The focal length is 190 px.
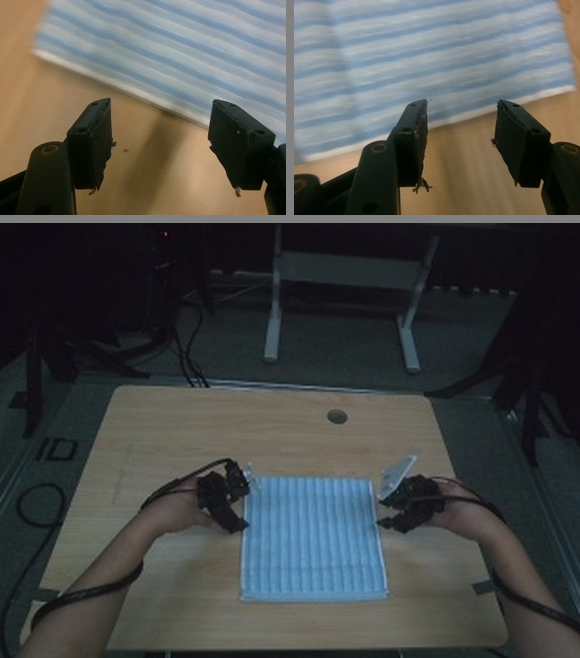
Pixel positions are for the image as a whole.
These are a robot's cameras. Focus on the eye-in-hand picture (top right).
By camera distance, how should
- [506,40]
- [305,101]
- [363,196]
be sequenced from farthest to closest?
[506,40]
[305,101]
[363,196]

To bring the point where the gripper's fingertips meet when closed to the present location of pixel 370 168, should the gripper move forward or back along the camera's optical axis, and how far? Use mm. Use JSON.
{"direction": "back", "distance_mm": 52}

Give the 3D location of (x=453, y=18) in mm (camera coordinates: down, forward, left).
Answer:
(-79, 172, -15)

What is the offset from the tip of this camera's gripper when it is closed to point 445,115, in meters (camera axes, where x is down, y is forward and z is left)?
(0.001, 0.055, 0.005)

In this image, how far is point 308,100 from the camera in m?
0.15

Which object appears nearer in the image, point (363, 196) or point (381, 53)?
point (363, 196)

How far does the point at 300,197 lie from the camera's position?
0.168ft

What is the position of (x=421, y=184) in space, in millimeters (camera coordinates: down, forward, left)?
(63, 162, 13)

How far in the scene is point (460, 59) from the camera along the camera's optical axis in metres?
0.17

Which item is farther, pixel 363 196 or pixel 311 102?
pixel 311 102

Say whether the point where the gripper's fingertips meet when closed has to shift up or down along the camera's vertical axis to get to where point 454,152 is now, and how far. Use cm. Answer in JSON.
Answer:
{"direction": "down", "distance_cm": 3.2}

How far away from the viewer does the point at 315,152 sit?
0.502ft

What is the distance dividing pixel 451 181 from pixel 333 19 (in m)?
0.17

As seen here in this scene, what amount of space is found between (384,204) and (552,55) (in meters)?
0.20

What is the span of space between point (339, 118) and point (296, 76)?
4.6 cm

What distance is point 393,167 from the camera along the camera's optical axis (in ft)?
0.20

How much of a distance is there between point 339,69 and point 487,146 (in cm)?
14.0

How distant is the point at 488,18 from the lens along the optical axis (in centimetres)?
17.6

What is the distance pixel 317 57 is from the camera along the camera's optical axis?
0.16m

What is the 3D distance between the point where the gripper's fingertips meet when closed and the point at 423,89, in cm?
6.3

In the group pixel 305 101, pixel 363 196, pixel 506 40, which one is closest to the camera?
pixel 363 196

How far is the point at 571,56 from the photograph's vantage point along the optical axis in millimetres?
185

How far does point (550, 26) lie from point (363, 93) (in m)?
0.18

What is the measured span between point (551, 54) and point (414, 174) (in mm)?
178

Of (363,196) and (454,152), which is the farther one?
(454,152)

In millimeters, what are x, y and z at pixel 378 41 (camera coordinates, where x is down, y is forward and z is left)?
(-55, 163, 49)

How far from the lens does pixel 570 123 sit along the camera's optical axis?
182mm
